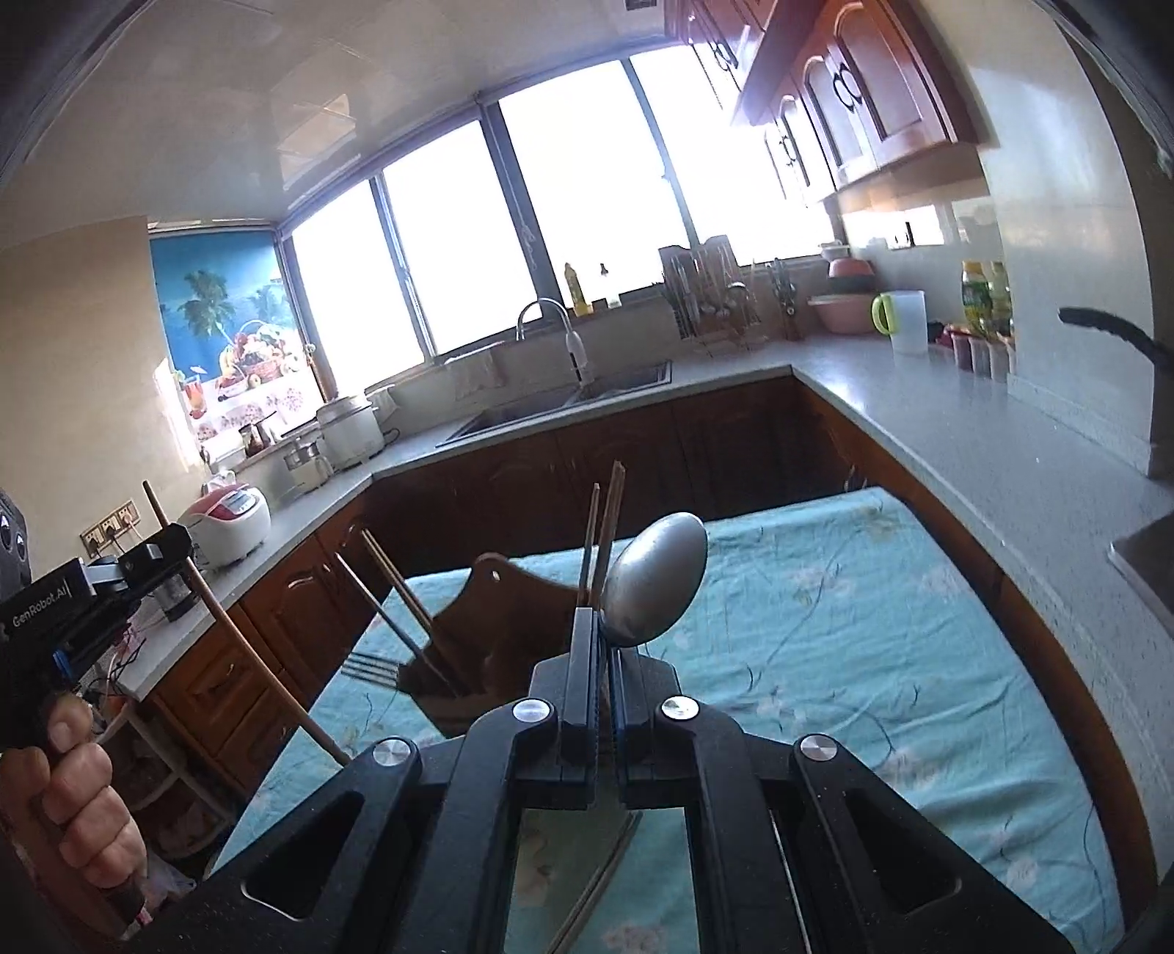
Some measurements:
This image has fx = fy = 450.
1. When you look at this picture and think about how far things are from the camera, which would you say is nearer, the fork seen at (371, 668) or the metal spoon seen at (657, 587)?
metal spoon
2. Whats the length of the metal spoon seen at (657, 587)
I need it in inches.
1.4
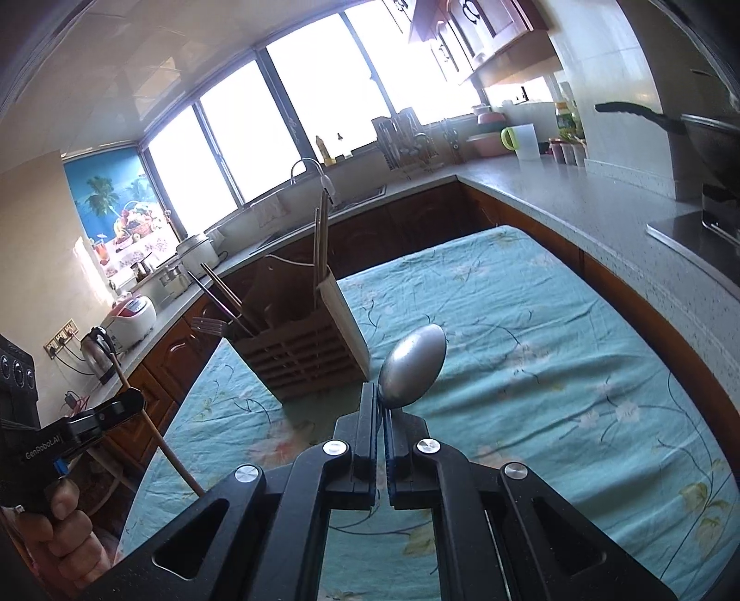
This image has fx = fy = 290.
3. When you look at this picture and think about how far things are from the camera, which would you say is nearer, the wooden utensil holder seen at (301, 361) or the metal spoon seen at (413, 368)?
metal spoon
